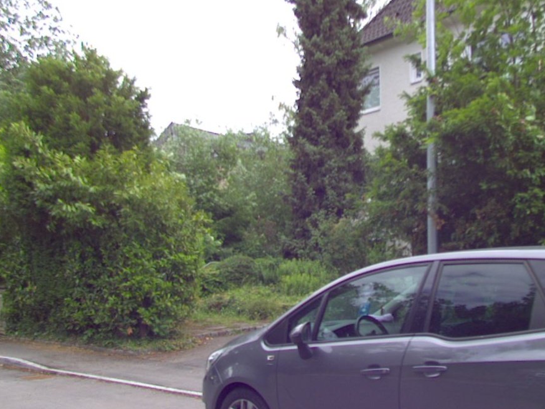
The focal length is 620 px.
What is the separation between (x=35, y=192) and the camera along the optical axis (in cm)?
1172

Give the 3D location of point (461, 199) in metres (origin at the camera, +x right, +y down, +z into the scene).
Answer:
(2.33, -0.06, 7.61)

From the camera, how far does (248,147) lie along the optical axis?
27.2m

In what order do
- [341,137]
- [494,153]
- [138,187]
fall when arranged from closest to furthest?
[494,153] → [138,187] → [341,137]

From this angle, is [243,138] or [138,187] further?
[243,138]

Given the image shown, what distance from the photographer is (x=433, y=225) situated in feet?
27.6

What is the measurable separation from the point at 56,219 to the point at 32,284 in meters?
3.05

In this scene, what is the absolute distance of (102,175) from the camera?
11.4m

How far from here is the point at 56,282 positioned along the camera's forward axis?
41.5 ft

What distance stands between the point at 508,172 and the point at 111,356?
7.59 metres

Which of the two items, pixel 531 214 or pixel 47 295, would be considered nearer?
pixel 531 214

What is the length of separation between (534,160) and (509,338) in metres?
4.22

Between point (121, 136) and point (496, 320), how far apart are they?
1069cm

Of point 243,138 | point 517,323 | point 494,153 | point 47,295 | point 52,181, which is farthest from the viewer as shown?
point 243,138

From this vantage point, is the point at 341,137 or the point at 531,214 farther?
the point at 341,137

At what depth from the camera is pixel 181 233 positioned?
12197 millimetres

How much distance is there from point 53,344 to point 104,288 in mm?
2217

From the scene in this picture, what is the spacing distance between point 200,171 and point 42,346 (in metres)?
12.5

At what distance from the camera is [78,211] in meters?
11.0

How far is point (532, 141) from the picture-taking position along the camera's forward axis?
6.89 meters

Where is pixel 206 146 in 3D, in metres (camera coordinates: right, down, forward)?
(-2.45, -2.07, 23.62)

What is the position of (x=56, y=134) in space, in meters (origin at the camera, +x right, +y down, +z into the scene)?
(-4.09, -1.26, 12.13)

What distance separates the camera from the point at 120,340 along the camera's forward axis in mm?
11422
